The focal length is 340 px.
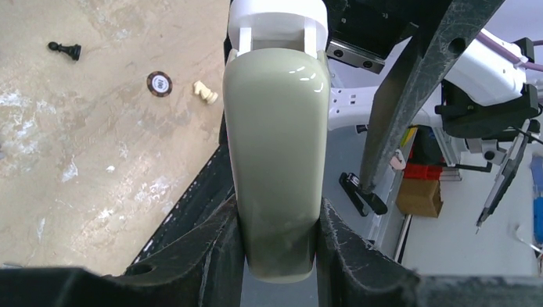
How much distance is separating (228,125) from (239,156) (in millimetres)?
10

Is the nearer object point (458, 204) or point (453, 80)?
point (453, 80)

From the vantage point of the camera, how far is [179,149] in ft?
1.796

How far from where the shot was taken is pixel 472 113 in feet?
1.340

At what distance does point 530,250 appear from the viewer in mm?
2222

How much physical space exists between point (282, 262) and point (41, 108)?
416 millimetres

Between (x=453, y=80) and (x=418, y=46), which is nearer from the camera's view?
(x=418, y=46)

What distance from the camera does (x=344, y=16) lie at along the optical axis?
0.538ft

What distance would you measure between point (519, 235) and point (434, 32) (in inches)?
113.22

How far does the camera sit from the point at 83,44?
459 millimetres

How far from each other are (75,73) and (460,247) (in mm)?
2808

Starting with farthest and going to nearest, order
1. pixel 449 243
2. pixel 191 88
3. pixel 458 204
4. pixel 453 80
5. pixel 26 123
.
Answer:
pixel 458 204
pixel 449 243
pixel 191 88
pixel 26 123
pixel 453 80

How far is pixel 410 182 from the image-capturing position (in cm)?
282.7

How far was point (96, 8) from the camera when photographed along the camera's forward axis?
0.473 metres

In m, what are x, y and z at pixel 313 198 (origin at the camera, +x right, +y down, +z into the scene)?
(0.013, 0.014, 0.105)

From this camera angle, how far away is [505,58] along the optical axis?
34.6 cm

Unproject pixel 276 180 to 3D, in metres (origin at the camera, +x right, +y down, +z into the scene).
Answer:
(0.002, 0.008, 0.099)
